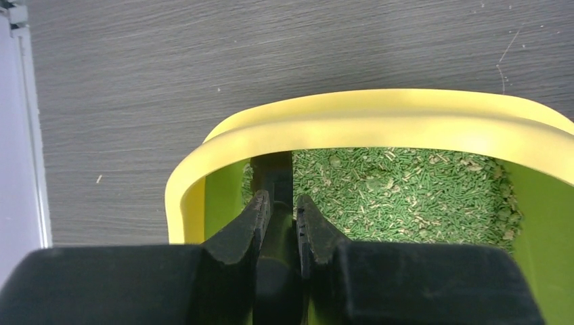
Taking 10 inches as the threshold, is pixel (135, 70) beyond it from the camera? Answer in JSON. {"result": true}
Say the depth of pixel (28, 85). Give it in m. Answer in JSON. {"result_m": 0.412}
